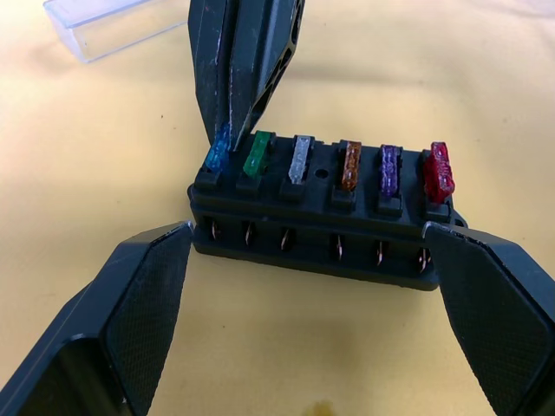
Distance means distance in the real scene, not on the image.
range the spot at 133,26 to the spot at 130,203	14.5 centimetres
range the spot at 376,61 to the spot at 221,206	14.9 centimetres
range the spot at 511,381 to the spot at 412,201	6.2 centimetres
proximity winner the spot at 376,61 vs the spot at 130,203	The spot at 130,203
